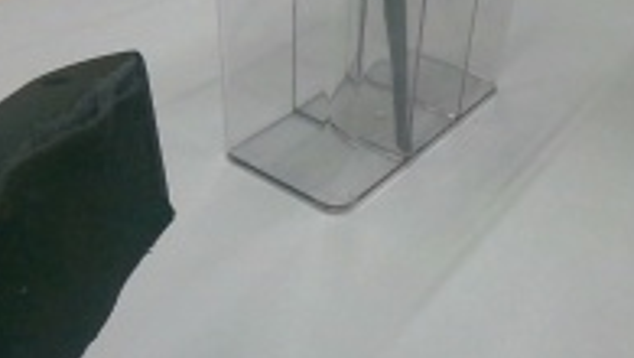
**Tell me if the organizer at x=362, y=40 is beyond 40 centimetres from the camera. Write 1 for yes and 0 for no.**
0

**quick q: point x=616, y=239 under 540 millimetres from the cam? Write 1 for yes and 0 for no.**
1

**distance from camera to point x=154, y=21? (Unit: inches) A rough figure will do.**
Estimated at 15 inches.

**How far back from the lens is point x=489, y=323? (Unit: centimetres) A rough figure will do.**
Close to 22 centimetres.

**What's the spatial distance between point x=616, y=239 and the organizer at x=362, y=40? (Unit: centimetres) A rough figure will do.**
My estimate is 12 centimetres.

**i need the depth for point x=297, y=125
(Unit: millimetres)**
Roughly 260 millimetres.

